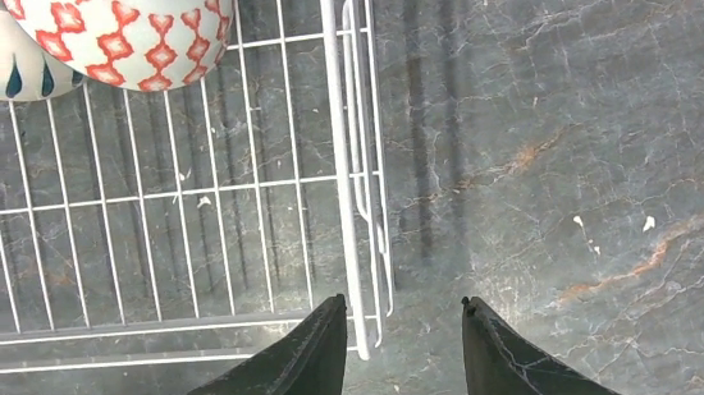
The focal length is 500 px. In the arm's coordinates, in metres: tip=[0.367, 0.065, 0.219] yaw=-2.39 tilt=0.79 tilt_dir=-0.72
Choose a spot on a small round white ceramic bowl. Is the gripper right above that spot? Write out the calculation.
Small round white ceramic bowl: pixel (32, 76)
Spot straight below the gripper: (433, 250)
Gap right in the image ≈ -0.211 m
Gap up in the image ≈ 0.100 m
Image right, in the arm's axes = (cos(yaw), sin(yaw)) = (cos(-2.39), sin(-2.39)) = (-0.731, -0.683)
Image up, in the arm's axes = (-sin(yaw), cos(yaw)) = (0.683, -0.731)
Move = gap right × image right + gap up × image up = -0.211 × (-0.731, -0.683) + 0.100 × (0.683, -0.731) = (0.223, 0.071) m
Goal = tip + move = (0.367, 0.065) + (0.223, 0.071) = (0.590, 0.136) m
Distance to move = √(0.223² + 0.071²) = 0.234 m
Lined up (within 0.02 m)? 0.234 ≥ 0.02, so no
